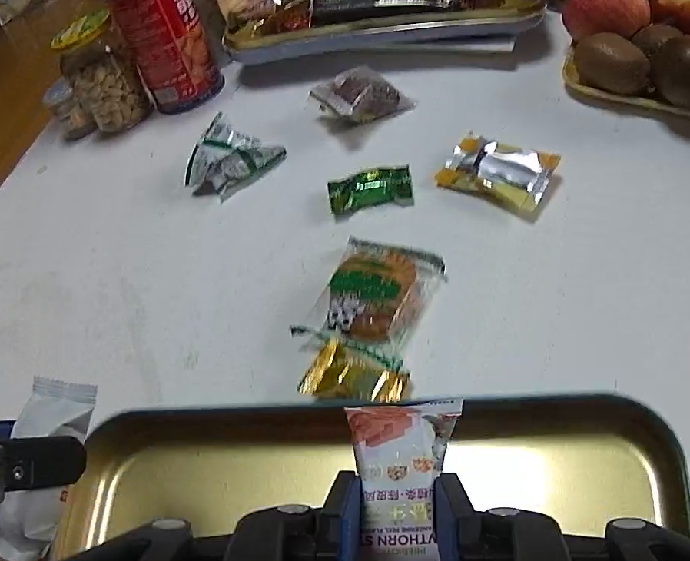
The fruit plate located at (645,104) lies at a distance from the red can located at (162,37) of about 42.3 centimeters.
The nut jar located at (101,74) lies at a distance from the hawthorn snack packet located at (401,456) of about 51.3 centimeters.
The surface at (542,290) lies at a distance from the full snack tray located at (385,1) of about 30.0 centimeters.
The surface at (525,179) lies at a distance from the surface at (222,458) of about 25.8 centimeters.
The surface at (359,242) lies at a distance from the surface at (665,522) of about 24.4 centimeters.
The surface at (433,191) lies at a distance from the surface at (571,333) of about 14.6 centimeters.
Between the surface at (571,333) and the full snack tray located at (385,1), the one that lies farther from the camera is the full snack tray located at (385,1).
The hawthorn snack packet located at (401,456) sits 13.8 centimeters from the camera.
